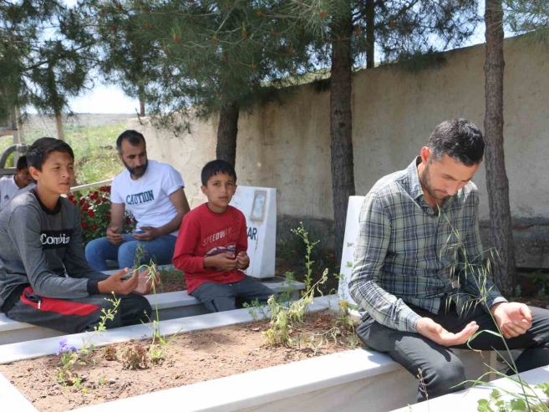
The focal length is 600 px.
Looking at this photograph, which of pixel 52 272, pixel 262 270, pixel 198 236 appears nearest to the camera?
pixel 52 272

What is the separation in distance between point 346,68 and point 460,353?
11.3ft

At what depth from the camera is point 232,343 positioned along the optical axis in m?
3.14

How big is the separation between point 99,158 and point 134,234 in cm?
1403

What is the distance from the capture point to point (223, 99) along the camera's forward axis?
5757mm

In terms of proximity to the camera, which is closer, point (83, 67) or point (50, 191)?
point (50, 191)

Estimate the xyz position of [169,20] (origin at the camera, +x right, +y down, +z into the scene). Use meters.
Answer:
(-0.81, -1.43, 4.63)

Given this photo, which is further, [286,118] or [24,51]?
[286,118]

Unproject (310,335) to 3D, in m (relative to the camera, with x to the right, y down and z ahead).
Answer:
(0.19, 0.69, 3.21)

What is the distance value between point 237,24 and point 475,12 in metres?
2.65

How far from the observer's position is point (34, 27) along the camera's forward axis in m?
5.90

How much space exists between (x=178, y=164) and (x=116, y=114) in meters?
14.5

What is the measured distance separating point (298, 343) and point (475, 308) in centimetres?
87

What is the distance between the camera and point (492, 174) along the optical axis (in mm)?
4364

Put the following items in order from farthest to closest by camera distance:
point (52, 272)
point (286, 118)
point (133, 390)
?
point (286, 118)
point (52, 272)
point (133, 390)

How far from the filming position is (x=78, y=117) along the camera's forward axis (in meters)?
6.87

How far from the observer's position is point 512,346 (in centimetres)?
279

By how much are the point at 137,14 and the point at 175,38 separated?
0.92 m

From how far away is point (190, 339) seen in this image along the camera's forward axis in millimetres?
3191

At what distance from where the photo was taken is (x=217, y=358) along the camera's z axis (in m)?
2.91

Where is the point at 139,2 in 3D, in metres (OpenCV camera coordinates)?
(-1.04, -1.57, 4.63)

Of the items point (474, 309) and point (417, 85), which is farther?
point (417, 85)

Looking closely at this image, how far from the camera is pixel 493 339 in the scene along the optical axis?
2.74 metres
